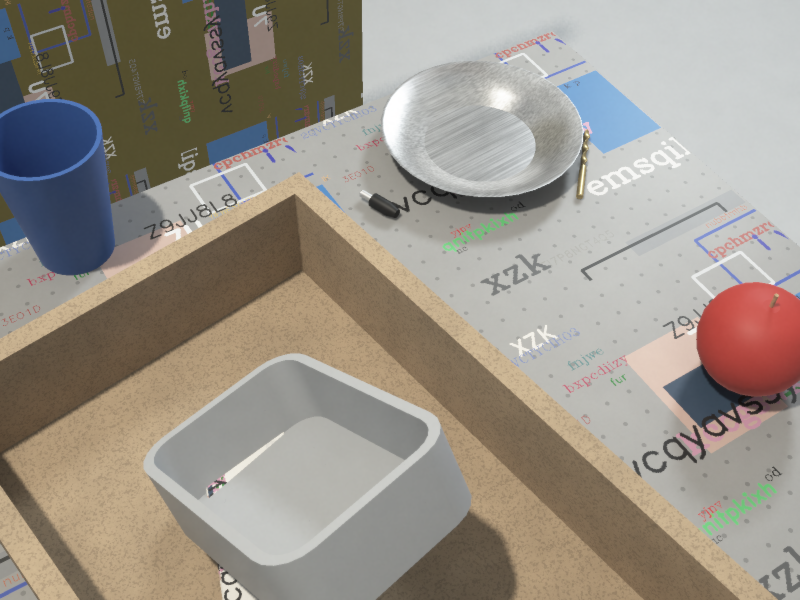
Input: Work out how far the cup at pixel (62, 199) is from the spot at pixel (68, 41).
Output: 17.7 inches
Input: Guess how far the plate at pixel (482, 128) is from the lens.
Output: 30.9 inches
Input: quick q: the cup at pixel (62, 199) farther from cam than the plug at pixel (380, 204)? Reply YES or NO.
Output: NO
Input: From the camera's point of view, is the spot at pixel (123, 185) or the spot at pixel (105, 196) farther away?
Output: the spot at pixel (123, 185)
